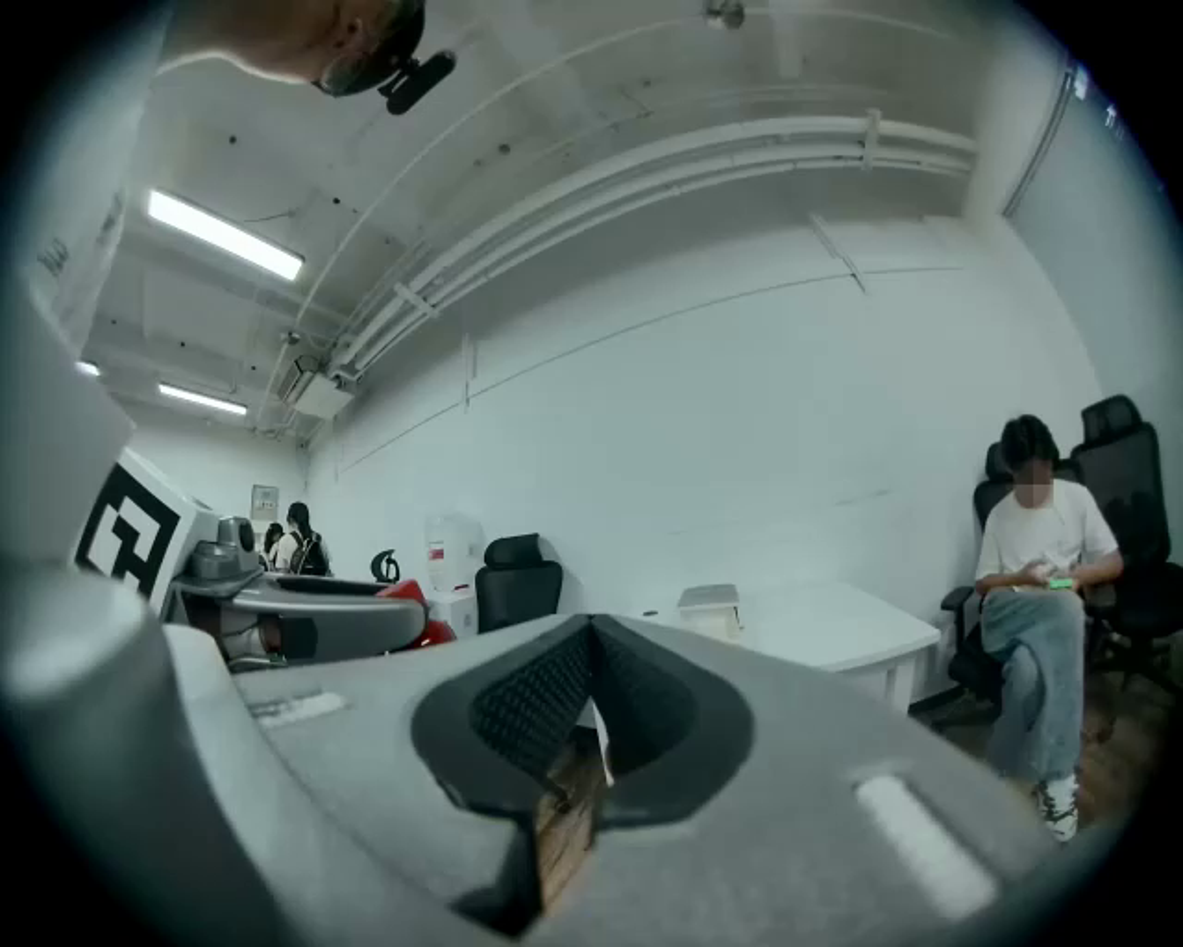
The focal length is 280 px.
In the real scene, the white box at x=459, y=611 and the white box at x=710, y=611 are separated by 125.8 cm, point to point.
